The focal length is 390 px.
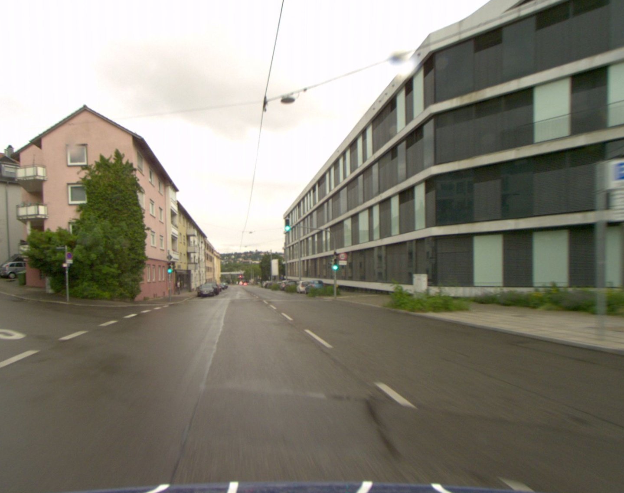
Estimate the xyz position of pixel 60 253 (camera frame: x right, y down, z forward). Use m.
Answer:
(-15.66, 0.35, 22.00)

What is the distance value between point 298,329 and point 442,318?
576 cm

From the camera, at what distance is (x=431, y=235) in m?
25.8

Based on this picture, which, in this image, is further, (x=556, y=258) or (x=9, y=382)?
(x=556, y=258)

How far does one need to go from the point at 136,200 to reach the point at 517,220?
2346 cm

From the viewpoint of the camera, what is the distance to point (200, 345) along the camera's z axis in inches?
364

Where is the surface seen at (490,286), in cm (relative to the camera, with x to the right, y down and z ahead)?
(939, 236, 2407)

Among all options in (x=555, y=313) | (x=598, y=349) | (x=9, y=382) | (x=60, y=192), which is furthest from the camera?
(x=60, y=192)

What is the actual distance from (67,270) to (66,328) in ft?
50.7

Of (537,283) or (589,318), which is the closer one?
(589,318)

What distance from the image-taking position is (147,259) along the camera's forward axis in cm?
2678

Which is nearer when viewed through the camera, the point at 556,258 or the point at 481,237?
the point at 556,258

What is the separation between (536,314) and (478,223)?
9333mm

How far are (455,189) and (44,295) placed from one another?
26.4 m

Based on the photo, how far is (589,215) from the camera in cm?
2135

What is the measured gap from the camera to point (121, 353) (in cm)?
794

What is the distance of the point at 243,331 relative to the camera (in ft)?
38.7

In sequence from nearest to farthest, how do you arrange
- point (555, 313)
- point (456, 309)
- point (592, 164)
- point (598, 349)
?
1. point (598, 349)
2. point (555, 313)
3. point (456, 309)
4. point (592, 164)

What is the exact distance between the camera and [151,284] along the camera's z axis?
104 ft

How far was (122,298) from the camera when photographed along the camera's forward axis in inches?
970

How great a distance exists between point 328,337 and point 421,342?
2232 mm

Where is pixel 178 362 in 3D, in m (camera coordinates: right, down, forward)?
(-2.67, 2.29, 7.28)

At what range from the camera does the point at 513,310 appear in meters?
17.3
